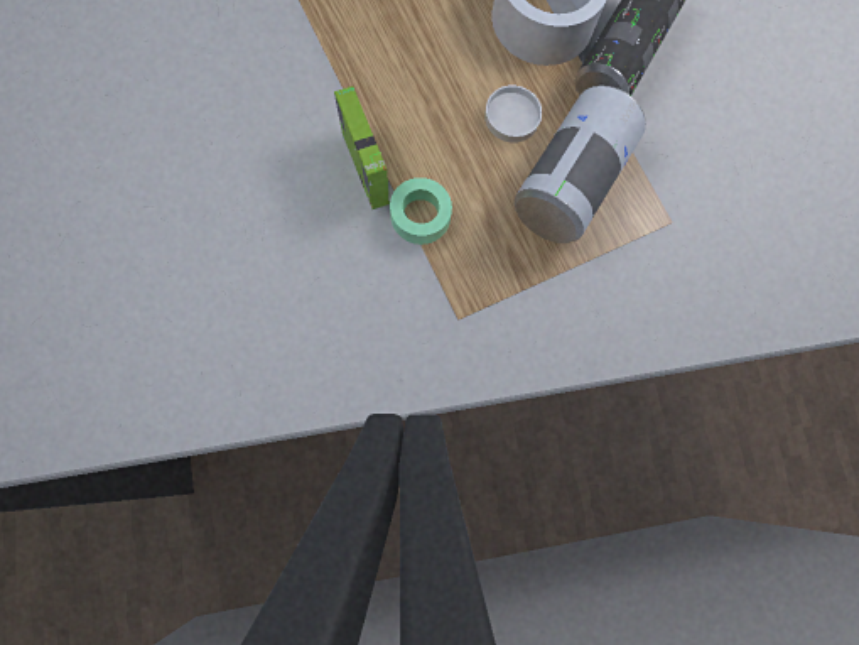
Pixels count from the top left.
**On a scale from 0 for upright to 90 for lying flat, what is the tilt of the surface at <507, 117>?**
Approx. 90 degrees

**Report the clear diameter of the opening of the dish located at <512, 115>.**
Approx. 4.9 cm

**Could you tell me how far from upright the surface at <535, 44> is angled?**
Approx. 0 degrees

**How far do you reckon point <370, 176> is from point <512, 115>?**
Approx. 16.7 cm

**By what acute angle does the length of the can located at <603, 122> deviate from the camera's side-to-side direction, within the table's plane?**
Approx. 58 degrees

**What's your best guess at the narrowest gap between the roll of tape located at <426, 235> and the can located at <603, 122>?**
Approx. 5.4 cm

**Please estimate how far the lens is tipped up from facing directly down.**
Approx. 16 degrees

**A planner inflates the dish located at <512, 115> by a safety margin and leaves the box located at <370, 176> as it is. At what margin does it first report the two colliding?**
Approx. 11.3 cm

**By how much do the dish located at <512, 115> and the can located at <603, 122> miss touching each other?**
Approx. 2.5 cm

